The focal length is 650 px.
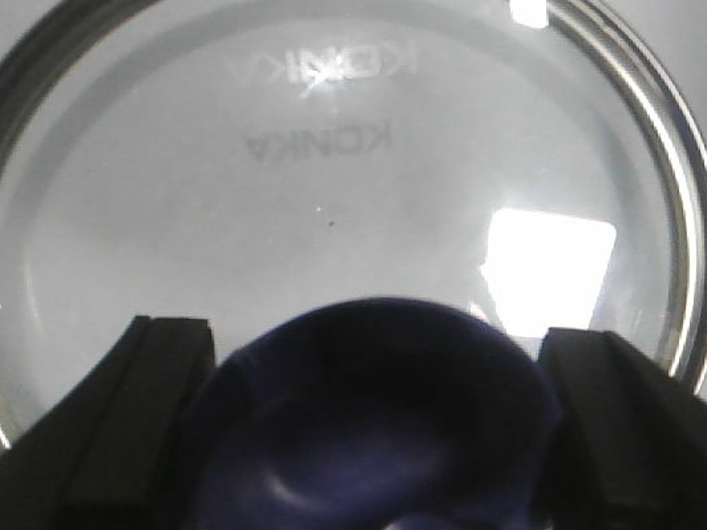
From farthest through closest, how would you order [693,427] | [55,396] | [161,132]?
1. [55,396]
2. [161,132]
3. [693,427]

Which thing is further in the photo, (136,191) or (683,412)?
(136,191)

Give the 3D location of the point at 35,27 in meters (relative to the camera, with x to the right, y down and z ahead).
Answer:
(-0.064, -0.048, 0.130)

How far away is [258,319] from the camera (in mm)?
160

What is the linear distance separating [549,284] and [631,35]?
0.062 meters

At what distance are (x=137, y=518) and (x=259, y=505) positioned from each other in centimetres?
1.9

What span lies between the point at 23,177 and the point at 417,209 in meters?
0.088

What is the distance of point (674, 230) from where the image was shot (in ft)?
0.511

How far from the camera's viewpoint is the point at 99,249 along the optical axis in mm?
151

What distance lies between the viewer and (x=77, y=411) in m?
0.084

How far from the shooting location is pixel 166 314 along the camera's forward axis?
158 mm

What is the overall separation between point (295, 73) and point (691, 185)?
0.095 metres

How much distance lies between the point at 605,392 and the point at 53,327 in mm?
124

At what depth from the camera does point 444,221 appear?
156mm

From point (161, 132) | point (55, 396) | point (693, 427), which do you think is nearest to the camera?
point (693, 427)

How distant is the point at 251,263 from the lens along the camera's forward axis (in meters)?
0.156

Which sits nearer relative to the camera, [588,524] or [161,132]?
[588,524]

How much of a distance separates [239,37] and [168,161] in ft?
0.103

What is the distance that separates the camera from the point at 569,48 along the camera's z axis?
5.60 inches

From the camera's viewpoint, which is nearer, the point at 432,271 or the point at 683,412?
the point at 683,412

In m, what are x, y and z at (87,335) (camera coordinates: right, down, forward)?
(-0.063, 0.016, 0.159)

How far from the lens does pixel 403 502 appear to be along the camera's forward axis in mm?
89

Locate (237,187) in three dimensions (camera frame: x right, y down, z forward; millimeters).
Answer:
(-26, -18, 148)
